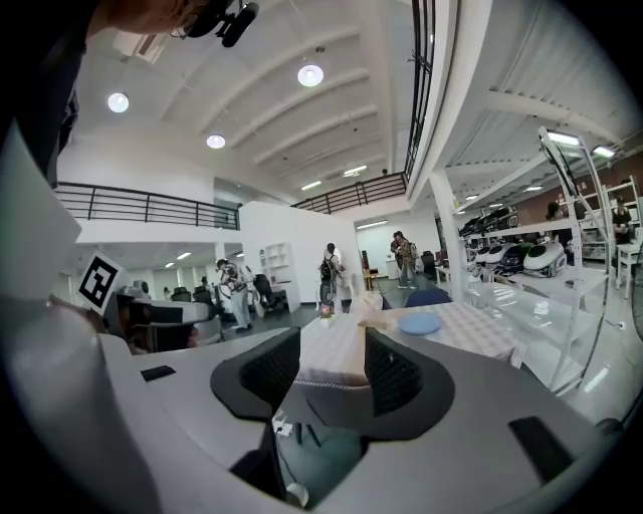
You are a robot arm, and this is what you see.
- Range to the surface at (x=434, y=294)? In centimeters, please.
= 104
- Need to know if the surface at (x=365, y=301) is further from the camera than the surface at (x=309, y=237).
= no
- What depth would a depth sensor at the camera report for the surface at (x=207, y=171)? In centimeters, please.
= 418
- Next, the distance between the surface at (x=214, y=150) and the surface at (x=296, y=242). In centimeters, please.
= 502
